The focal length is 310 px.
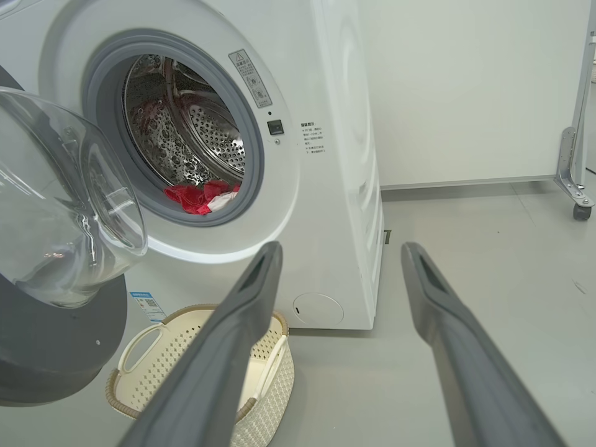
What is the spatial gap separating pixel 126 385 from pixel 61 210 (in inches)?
10.89

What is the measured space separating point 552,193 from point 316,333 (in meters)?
0.757

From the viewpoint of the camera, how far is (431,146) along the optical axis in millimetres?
968

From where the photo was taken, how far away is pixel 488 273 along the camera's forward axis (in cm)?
63.2

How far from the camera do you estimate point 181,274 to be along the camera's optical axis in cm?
67.1

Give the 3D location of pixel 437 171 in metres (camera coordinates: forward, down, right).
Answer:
(1.001, -0.177, 0.469)

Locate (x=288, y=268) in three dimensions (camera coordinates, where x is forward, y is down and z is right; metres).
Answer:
(0.559, 0.083, -0.018)

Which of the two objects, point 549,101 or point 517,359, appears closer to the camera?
point 517,359

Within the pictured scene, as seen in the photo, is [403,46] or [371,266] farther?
[403,46]

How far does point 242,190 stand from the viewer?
0.495 m

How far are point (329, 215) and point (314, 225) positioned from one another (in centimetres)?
3.4

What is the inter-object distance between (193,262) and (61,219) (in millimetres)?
308

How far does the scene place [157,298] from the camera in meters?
0.743

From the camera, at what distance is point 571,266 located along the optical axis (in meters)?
0.559

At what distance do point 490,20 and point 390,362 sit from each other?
0.862 m

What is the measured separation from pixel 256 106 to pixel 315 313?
0.392 metres

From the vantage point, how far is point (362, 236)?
0.513 meters

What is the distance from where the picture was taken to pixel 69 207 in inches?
14.10

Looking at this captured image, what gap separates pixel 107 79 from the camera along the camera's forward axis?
477 mm

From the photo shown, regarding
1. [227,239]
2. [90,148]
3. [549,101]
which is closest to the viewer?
[90,148]

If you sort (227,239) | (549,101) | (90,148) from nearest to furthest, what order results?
(90,148), (227,239), (549,101)

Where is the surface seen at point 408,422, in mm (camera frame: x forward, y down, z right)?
(436, 310, 171)
